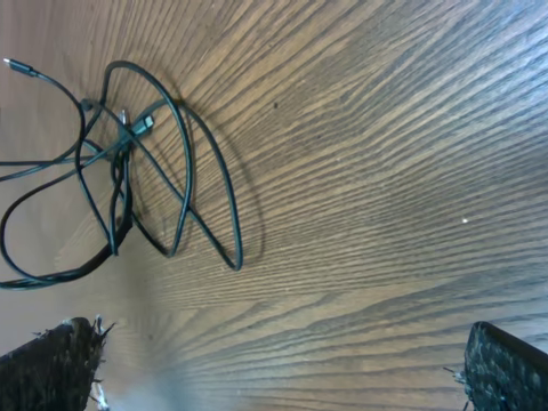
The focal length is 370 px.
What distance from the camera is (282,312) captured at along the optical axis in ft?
0.820

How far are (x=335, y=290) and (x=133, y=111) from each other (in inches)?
9.77

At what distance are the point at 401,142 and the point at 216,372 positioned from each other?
301 millimetres

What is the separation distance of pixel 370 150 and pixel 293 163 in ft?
0.166

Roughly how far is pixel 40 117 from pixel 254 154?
1.778ft

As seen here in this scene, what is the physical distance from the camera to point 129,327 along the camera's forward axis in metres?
0.550

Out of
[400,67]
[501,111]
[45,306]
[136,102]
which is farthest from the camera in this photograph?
[45,306]

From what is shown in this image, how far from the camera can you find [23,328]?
0.847 metres

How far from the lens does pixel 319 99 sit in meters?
0.178

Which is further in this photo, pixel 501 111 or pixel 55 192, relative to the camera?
pixel 55 192

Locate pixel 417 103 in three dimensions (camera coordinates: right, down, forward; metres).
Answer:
(0.056, -0.040, 0.143)

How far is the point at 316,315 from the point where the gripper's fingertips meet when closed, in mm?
135

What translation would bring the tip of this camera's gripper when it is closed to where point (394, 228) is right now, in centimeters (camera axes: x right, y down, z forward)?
(5.1, -2.4, 7.1)

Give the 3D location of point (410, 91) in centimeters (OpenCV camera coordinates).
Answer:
(5.4, -4.5, 14.4)

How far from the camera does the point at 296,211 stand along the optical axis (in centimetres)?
21.2

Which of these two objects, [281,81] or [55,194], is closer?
[281,81]

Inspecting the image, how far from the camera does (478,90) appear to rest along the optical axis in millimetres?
125

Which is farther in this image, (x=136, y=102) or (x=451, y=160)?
(x=136, y=102)

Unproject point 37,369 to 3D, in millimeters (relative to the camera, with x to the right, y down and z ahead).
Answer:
(-44, 31, 71)

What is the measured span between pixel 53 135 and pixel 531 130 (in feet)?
2.074

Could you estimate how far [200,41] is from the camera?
0.775ft

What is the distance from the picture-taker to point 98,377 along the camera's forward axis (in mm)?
867

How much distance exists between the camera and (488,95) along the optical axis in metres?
0.124

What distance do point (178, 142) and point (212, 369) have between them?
0.221 m

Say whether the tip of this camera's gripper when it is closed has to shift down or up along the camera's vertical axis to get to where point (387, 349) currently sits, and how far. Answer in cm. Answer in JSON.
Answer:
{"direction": "down", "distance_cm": 4.0}

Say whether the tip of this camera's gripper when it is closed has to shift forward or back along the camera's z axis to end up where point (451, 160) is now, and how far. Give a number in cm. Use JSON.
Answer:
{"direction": "forward", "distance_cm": 4.4}

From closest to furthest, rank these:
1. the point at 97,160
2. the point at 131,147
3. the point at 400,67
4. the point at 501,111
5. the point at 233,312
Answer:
the point at 501,111 → the point at 400,67 → the point at 233,312 → the point at 131,147 → the point at 97,160
